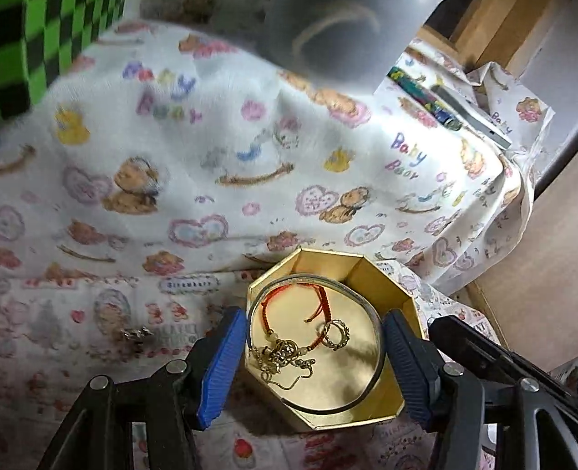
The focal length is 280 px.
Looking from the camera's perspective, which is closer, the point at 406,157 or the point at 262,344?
the point at 406,157

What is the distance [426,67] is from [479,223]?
0.17 metres

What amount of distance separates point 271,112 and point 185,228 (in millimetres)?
84

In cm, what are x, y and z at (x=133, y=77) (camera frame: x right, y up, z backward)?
(-6.0, 5.9, -8.2)

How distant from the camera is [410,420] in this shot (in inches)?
6.54

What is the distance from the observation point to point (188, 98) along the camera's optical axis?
95 millimetres

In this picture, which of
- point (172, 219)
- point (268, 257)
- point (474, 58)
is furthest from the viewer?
point (474, 58)

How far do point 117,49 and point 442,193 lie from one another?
0.22 metres

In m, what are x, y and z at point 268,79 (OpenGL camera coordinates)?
(-0.010, 0.065, -0.104)

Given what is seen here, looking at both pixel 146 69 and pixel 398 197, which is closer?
pixel 146 69

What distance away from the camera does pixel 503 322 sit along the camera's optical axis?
28.0cm

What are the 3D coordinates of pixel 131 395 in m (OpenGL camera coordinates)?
(-0.052, -0.050, -0.068)

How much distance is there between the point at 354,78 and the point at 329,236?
11.8cm

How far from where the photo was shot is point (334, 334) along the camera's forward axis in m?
0.20

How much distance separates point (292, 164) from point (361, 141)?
0.122ft

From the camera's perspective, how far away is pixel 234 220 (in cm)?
16.4

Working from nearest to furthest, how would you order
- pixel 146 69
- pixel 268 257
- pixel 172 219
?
pixel 146 69 < pixel 172 219 < pixel 268 257

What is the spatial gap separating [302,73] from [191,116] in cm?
5.8

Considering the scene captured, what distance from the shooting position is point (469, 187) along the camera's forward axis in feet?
0.66

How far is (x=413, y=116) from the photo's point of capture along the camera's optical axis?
0.15 meters

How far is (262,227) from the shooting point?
176 millimetres

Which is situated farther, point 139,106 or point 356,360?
point 356,360

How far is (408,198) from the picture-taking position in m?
0.18
